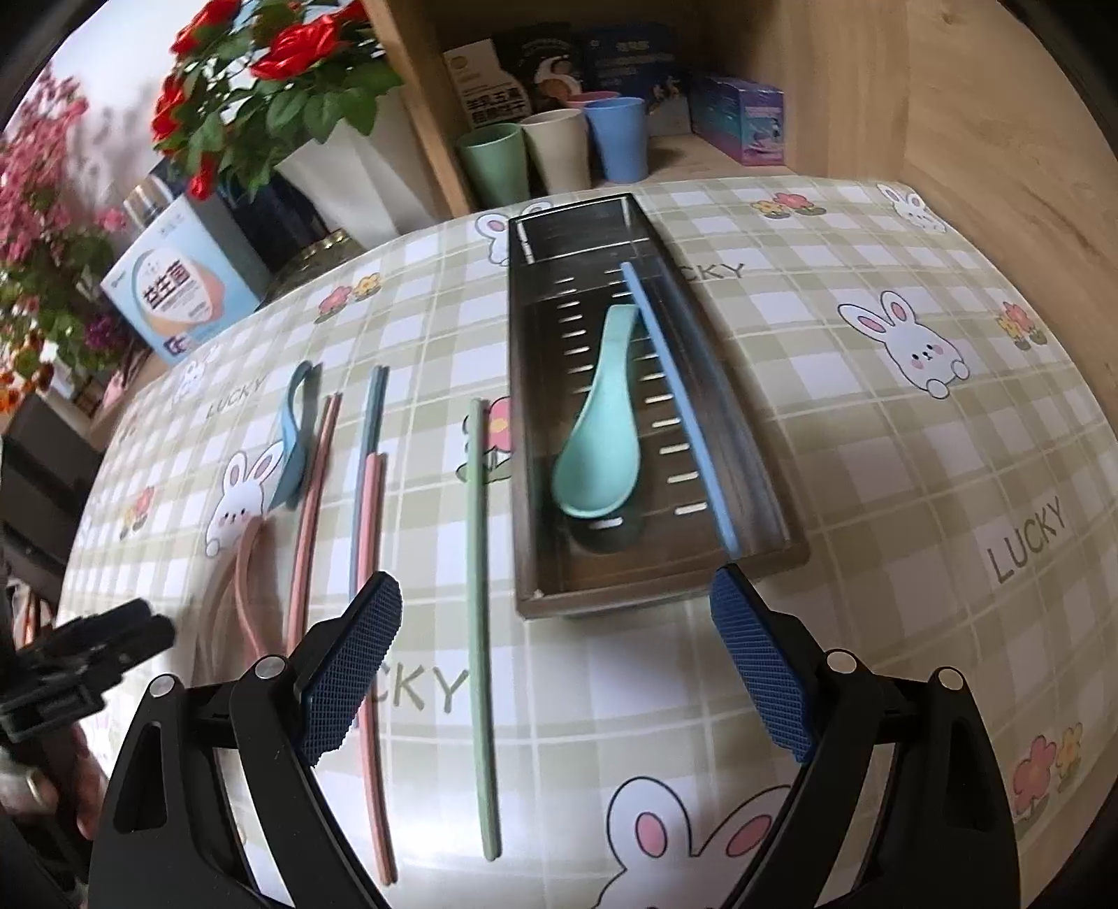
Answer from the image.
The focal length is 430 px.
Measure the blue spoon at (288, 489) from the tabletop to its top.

22 millimeters.

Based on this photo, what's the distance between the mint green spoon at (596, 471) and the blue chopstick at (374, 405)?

157 millimeters.

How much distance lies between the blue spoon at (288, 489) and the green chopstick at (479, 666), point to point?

157 millimeters.

